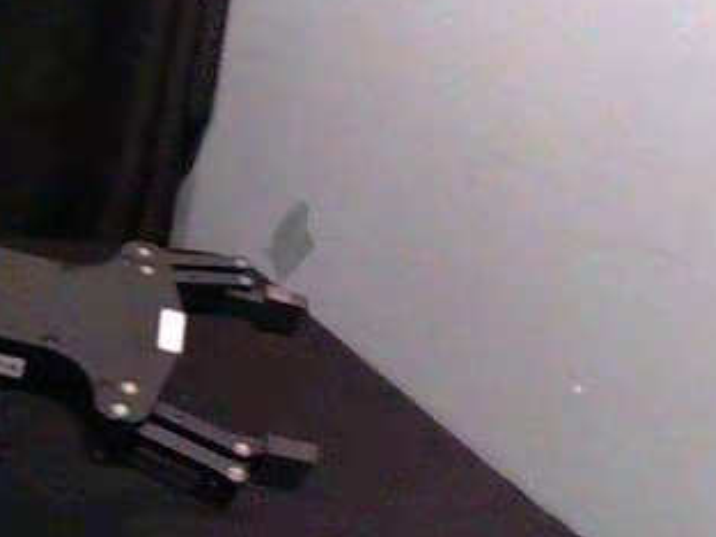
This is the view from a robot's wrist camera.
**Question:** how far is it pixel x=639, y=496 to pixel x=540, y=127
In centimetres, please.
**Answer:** Approximately 22.6 centimetres.

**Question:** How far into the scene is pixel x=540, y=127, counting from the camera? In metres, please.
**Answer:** The depth is 0.568 metres.

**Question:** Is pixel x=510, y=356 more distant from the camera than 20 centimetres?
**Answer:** yes

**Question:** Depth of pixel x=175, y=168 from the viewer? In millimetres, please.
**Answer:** I'd estimate 947 millimetres.

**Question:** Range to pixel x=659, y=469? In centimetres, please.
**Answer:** Roughly 49.0 centimetres.

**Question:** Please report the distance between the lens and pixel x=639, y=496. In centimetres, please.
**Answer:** Approximately 49.9 centimetres.

